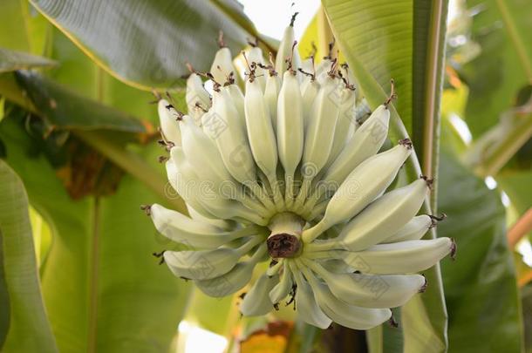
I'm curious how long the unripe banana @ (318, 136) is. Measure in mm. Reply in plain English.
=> Roughly 139 millimeters.
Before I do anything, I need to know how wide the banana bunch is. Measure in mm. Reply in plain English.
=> About 324 millimeters across.
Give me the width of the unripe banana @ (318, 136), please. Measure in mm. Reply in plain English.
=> Something like 28 millimeters.
